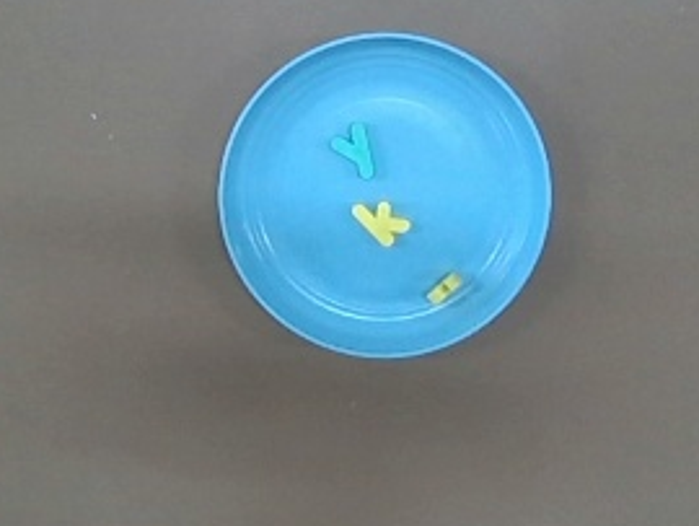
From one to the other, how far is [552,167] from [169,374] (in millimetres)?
277

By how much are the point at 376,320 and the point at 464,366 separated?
68 millimetres

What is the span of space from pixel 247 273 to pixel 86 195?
11.3 cm

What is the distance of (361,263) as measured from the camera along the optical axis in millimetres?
626

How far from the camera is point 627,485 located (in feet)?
2.202

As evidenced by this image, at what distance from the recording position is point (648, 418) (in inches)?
25.94

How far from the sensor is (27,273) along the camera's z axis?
63.5 cm

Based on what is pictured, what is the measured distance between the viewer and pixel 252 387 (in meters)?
0.654

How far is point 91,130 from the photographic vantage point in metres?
0.611

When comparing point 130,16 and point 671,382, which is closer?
point 130,16

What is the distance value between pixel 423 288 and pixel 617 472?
183 mm

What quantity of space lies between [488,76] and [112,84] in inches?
8.87

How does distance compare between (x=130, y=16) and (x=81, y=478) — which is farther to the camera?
(x=81, y=478)

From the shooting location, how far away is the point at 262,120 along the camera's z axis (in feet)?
1.947

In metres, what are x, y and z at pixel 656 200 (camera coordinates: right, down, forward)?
(0.190, -0.039, 0.622)

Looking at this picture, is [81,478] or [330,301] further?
[81,478]

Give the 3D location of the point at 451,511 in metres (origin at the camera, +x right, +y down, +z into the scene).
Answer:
(0.068, 0.165, 0.676)

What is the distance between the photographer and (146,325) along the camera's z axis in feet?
2.111

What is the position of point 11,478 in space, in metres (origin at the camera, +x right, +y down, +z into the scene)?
(-0.225, 0.142, 0.671)

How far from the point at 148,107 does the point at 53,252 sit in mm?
112

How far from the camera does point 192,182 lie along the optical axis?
620 mm
